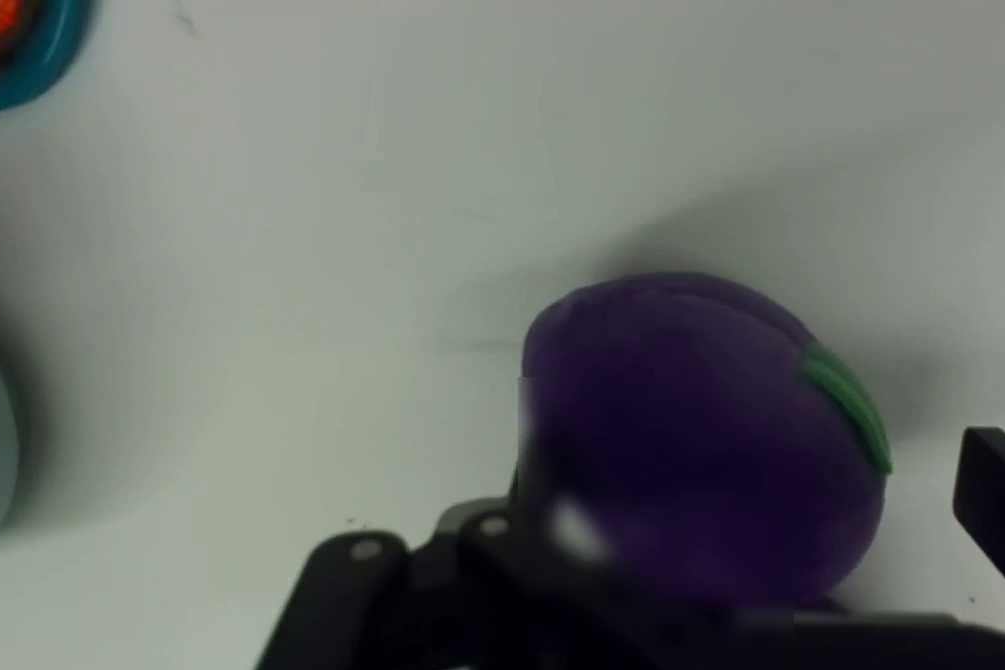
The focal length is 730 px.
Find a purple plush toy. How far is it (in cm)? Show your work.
Position in the image: (712, 423)
Edges: (599, 284), (828, 590)
Span in pixels = sqrt((828 - 599)^2 + (590 - 284)^2) = 382 px
Actual span: about 8.3 cm
Distance from the camera = focal length * actual span / span in pixels = 730 * 8.3 / 382 = 15.9 cm
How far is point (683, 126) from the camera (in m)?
0.190
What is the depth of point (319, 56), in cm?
21.1
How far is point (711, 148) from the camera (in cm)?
19.0
